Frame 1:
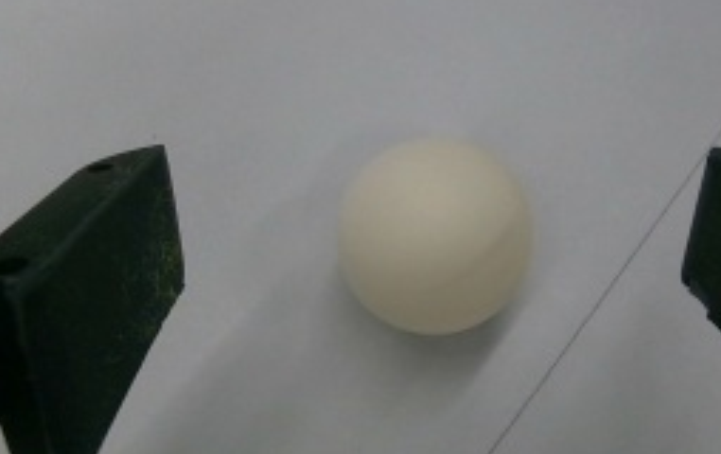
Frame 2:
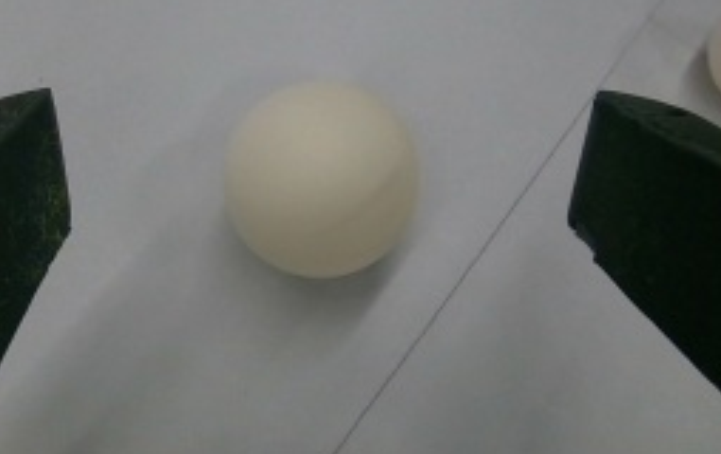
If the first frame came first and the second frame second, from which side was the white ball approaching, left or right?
right
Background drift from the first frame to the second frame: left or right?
left
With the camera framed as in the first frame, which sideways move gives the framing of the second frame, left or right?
right
